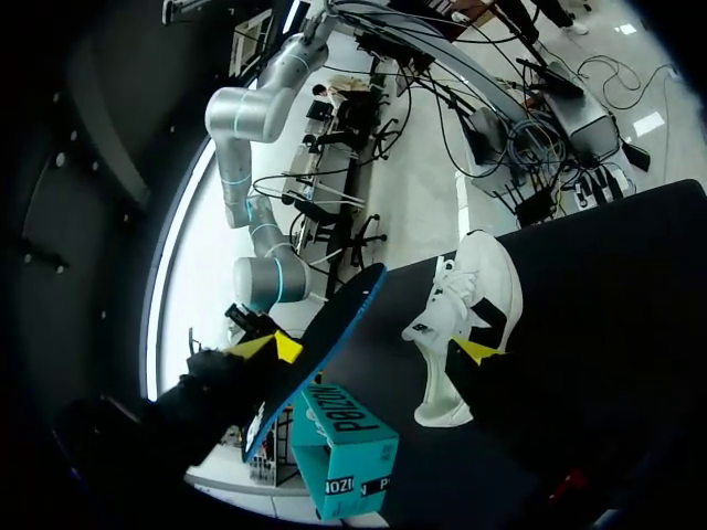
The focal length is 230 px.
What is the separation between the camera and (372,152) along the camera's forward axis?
3217mm

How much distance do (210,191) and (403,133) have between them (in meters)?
2.857

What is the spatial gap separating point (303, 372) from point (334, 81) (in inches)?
152.17

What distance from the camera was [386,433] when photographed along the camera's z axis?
0.408m

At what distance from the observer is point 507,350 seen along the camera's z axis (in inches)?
10.41

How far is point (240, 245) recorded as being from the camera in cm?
298.9

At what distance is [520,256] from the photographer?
28.3 centimetres

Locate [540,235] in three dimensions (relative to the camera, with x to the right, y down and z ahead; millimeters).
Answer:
(259, -34, 255)

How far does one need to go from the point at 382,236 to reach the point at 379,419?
1.989 metres

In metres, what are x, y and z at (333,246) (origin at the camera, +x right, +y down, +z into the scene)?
(-0.273, -0.140, 2.490)

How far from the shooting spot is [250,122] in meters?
0.377

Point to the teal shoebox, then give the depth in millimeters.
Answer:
(344, 443), 350 millimeters

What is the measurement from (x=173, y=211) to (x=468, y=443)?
3.580 m

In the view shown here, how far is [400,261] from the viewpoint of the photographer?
80.74 inches

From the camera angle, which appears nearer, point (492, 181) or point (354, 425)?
point (354, 425)

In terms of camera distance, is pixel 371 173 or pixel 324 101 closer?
pixel 371 173

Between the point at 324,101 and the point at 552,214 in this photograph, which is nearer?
the point at 552,214

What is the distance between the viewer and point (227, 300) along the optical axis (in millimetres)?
2799
